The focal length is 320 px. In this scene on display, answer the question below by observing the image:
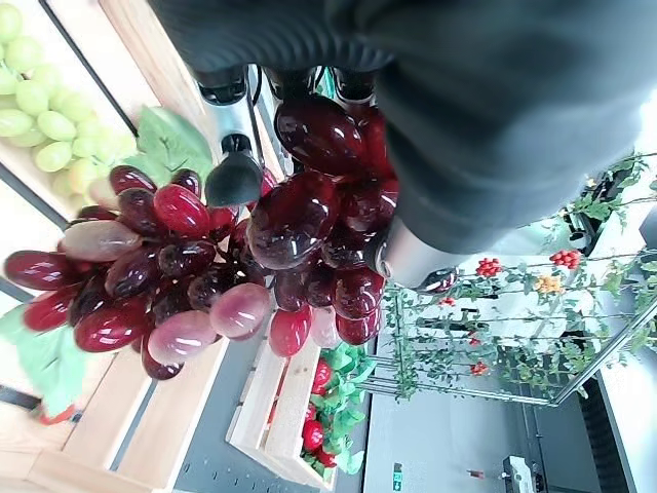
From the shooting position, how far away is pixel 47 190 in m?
0.273

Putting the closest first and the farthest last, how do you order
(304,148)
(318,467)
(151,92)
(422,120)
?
(422,120) → (304,148) → (151,92) → (318,467)

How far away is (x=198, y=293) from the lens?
0.129 m

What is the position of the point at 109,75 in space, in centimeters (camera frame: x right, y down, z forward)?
(-22.7, -18.9, 32.2)

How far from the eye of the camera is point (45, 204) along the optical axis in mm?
272

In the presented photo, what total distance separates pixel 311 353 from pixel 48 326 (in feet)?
1.781

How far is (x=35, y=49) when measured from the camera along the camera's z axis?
230 millimetres

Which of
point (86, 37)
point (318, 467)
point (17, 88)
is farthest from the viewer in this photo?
point (318, 467)

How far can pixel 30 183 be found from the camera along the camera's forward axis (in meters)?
0.261

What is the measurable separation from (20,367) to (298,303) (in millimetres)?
297

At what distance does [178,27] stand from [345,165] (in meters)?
0.058

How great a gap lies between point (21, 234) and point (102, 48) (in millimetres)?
199

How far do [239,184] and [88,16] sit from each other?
1.132ft

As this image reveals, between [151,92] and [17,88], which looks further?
[151,92]

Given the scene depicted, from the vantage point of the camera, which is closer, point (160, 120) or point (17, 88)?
point (17, 88)

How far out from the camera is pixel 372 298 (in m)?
0.124

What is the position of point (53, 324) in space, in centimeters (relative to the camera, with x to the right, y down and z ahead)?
(-12.2, 2.7, 13.9)

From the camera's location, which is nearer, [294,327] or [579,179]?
[579,179]

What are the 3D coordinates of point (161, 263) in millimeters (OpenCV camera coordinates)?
(-72, 0, 133)

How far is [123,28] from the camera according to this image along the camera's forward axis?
32.2 centimetres

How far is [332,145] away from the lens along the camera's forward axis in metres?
0.105

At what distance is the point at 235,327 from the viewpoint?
0.391ft

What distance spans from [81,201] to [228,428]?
0.462 metres
